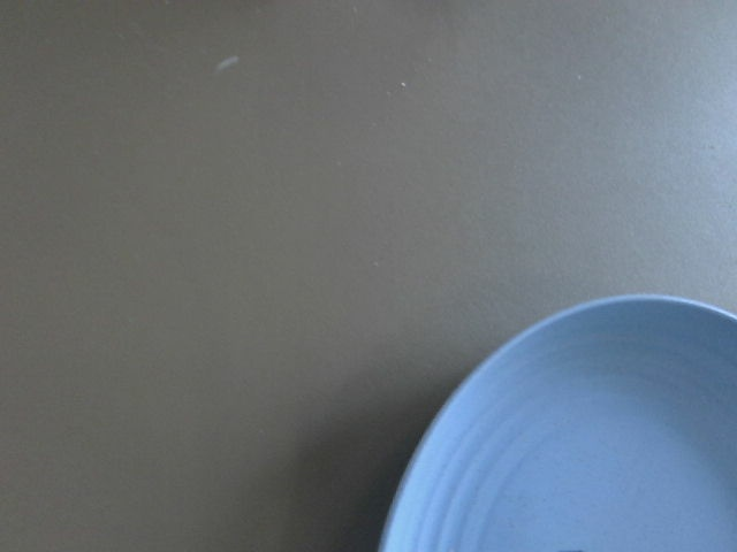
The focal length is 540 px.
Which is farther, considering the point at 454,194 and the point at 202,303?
the point at 454,194

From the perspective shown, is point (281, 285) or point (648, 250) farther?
point (648, 250)

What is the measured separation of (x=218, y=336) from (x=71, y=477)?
0.062 m

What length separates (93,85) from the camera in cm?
19.7

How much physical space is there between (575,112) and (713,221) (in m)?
0.085

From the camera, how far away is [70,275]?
7.10 inches

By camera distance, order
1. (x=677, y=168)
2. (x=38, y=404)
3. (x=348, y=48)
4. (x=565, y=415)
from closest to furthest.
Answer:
(x=38, y=404), (x=565, y=415), (x=348, y=48), (x=677, y=168)

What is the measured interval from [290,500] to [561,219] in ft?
0.521

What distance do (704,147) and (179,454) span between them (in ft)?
0.898

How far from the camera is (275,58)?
218 mm

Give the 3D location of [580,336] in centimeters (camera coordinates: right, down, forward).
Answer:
(8.0, 2.2, 20.2)

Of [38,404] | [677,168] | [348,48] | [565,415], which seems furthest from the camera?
[677,168]

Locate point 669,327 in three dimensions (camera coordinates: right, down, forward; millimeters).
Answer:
(117, 19, 209)

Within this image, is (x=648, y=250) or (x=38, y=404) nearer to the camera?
(x=38, y=404)

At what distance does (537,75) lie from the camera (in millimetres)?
249

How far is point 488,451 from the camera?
19.1 centimetres

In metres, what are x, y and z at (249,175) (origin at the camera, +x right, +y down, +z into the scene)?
(-0.045, -0.039, 0.204)

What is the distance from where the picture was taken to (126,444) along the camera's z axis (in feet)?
0.566

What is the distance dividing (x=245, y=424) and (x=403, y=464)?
0.058 metres

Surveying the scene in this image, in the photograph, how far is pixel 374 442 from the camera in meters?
0.193

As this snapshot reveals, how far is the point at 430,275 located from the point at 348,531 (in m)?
0.098

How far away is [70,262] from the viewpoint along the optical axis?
181mm

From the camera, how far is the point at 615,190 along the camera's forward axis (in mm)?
245
